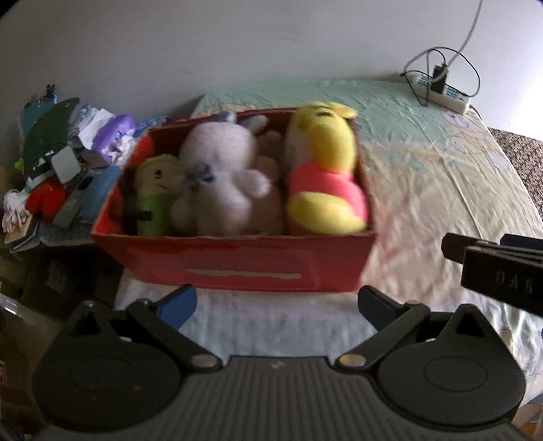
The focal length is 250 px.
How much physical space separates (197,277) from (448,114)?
637 millimetres

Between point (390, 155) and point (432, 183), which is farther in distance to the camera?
point (390, 155)

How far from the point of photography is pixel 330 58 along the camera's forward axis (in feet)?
1.783

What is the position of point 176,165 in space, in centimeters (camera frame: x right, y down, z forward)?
(-12.9, -7.6, 29.1)

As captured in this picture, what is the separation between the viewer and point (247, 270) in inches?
9.58

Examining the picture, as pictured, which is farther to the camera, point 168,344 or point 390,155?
point 390,155

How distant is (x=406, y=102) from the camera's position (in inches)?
19.97

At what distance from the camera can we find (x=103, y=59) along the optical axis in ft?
1.593

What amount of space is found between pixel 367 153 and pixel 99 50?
78.5cm

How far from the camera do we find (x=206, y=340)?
0.885ft

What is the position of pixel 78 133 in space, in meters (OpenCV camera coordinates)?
(-0.522, -0.240, 0.464)

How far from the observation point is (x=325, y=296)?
0.938 feet

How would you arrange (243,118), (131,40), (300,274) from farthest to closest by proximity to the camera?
(131,40), (243,118), (300,274)

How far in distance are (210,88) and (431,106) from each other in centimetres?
59.4

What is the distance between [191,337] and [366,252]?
0.223m

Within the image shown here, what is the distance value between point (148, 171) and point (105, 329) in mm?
251

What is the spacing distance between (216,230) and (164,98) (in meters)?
0.644

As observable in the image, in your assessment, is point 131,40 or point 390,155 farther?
point 131,40

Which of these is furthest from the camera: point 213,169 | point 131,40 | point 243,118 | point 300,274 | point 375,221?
point 131,40

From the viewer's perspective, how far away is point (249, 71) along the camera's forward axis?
0.582m

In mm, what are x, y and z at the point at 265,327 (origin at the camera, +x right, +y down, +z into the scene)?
(-16, 116, 273)

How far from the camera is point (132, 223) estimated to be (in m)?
0.289

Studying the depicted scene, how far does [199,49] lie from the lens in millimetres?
518
